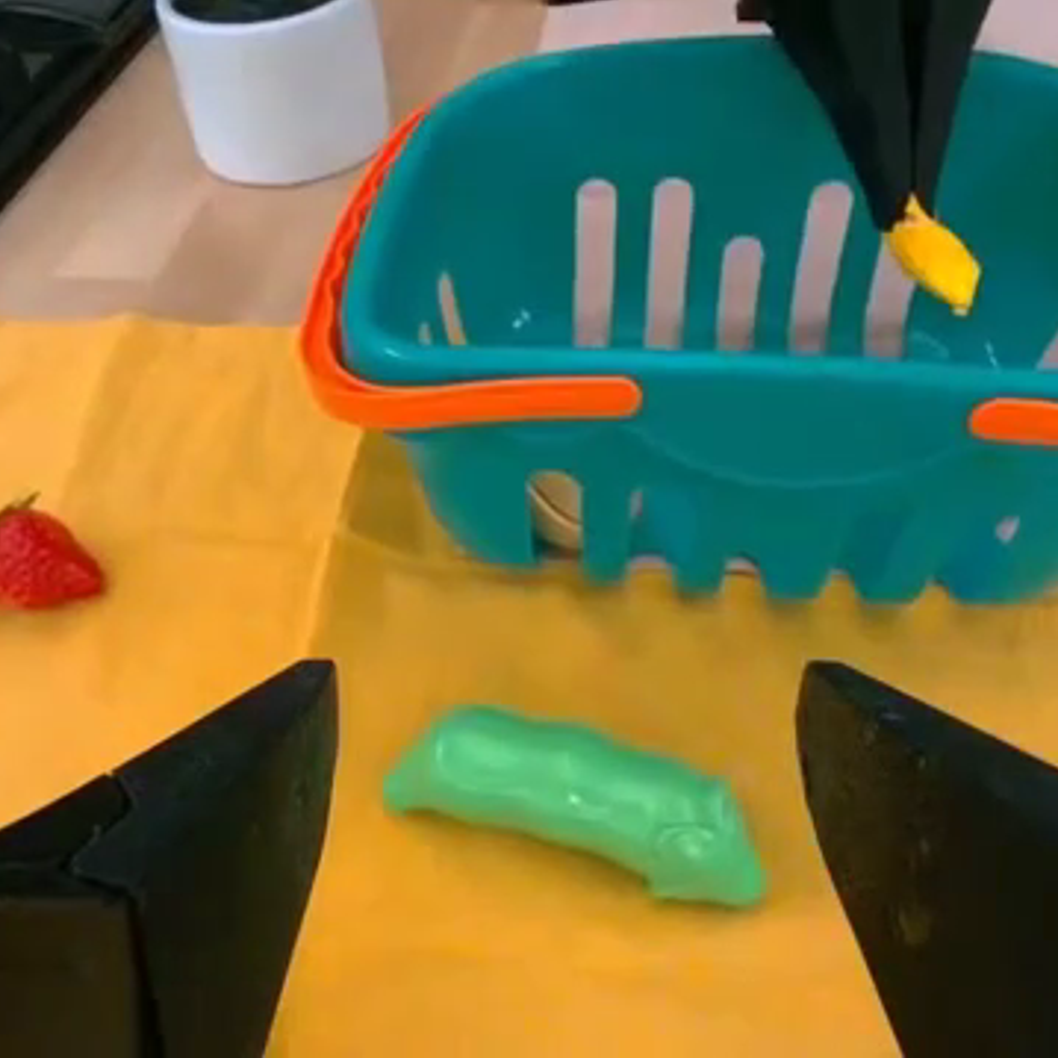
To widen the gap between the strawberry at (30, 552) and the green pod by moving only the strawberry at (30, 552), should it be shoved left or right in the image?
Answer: Left.
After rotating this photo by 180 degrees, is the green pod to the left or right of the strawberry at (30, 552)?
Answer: Left.
